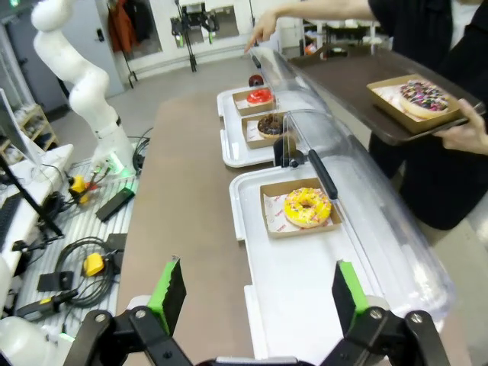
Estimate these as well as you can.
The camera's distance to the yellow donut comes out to 54 centimeters.
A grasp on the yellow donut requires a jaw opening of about 9 centimeters.
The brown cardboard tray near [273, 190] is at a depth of 59 centimeters.
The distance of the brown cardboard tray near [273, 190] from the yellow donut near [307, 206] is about 9 centimeters.
